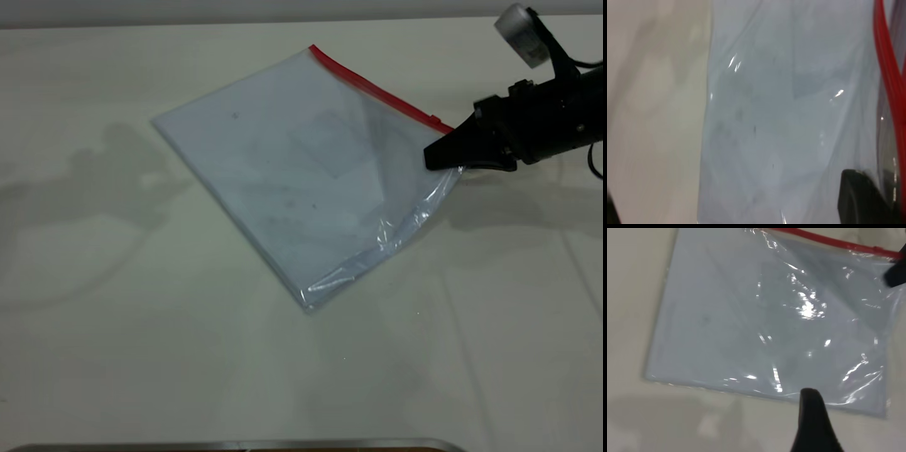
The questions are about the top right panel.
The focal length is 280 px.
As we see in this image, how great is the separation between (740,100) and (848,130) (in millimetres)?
107

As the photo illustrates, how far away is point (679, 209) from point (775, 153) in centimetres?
15.1

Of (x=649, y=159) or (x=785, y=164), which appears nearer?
(x=785, y=164)

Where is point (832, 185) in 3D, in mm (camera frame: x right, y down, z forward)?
(47, 43, 172)

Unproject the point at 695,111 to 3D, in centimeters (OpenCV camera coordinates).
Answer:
(-6.4, -0.3, 31.1)

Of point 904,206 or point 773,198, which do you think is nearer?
point 904,206

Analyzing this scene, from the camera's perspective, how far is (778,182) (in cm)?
19.7

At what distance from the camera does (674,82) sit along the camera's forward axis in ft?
1.16

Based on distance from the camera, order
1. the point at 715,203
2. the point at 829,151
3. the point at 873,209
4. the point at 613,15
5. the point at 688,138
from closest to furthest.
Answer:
the point at 873,209 < the point at 829,151 < the point at 715,203 < the point at 688,138 < the point at 613,15

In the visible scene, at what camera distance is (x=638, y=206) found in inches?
14.30

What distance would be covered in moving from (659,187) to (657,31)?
0.22 meters

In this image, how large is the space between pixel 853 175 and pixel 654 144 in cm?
29.8

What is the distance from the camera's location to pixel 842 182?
0.12 m

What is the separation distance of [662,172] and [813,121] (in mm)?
222

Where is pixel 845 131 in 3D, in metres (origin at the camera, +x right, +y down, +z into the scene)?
(0.055, 0.010, 0.171)

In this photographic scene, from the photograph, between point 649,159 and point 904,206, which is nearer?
point 904,206

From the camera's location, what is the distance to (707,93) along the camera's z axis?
0.30 m

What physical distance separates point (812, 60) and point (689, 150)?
174mm

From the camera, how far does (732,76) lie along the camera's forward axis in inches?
10.65

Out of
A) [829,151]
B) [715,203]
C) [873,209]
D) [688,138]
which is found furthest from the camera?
[688,138]

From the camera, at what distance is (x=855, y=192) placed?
0.342 ft

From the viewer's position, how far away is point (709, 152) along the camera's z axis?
266 millimetres

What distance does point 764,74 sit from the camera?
232mm
